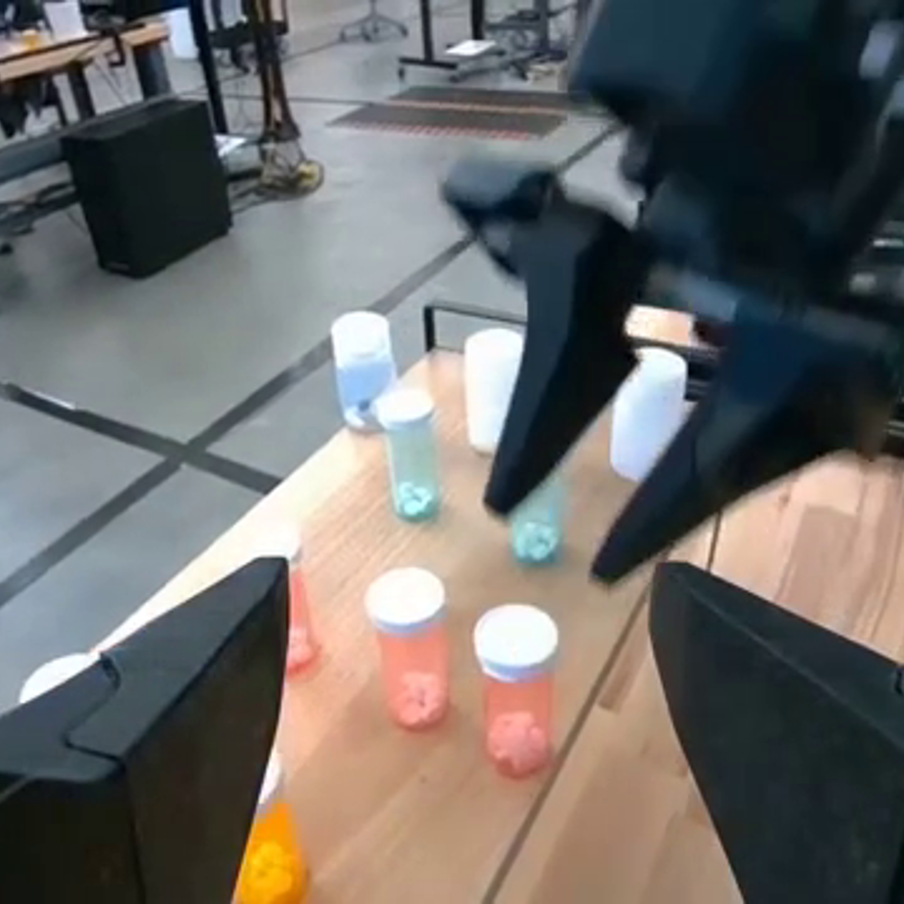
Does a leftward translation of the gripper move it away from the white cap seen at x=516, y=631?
Yep
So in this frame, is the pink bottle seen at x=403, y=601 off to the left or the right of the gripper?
left
